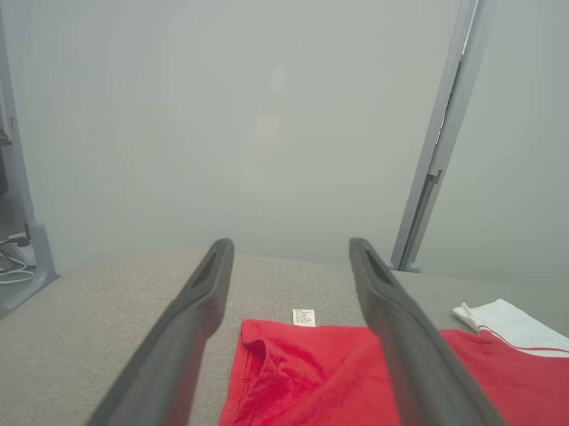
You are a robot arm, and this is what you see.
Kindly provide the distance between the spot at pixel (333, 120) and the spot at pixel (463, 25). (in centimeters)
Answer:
Just about 32.2 cm.
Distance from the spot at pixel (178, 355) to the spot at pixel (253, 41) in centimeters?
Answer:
Best guess: 63.0 cm.
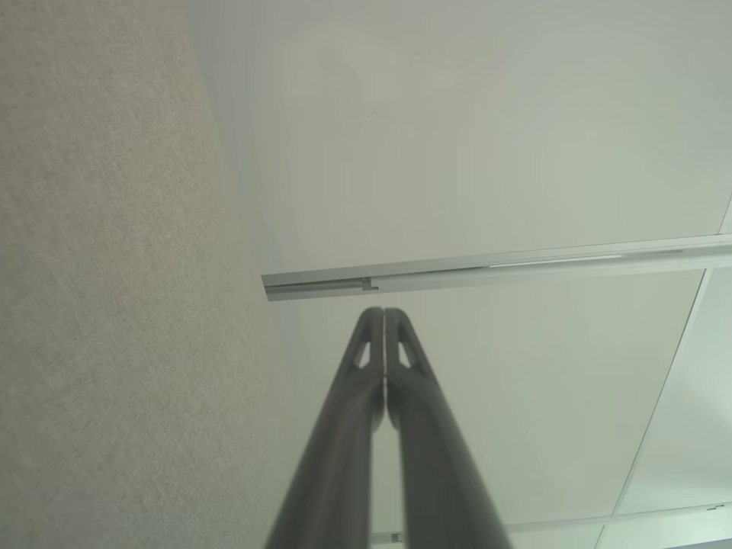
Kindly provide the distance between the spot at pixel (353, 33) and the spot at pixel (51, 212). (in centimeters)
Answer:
Just about 52.2 cm.
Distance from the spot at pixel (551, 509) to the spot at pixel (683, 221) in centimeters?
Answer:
Best guess: 90.7 cm.
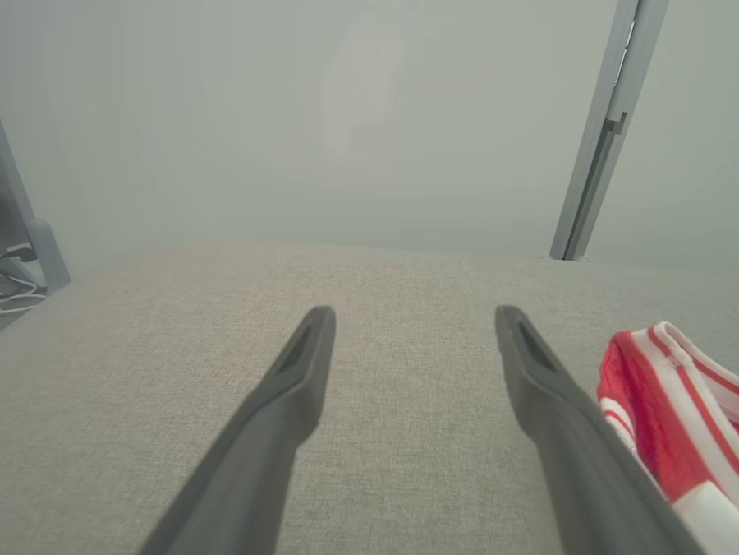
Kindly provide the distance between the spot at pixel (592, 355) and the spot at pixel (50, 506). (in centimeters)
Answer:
Just about 31.1 cm.
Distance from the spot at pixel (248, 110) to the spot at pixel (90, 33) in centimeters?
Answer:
Best guess: 22.8 cm.
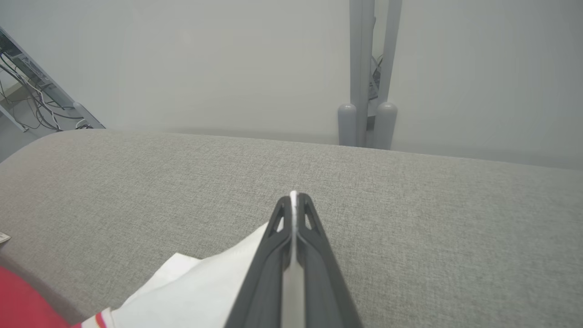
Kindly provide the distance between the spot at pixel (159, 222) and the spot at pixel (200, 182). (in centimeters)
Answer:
Just about 5.4 cm.
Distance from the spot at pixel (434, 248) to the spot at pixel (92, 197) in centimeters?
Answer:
Best guess: 34.1 cm.
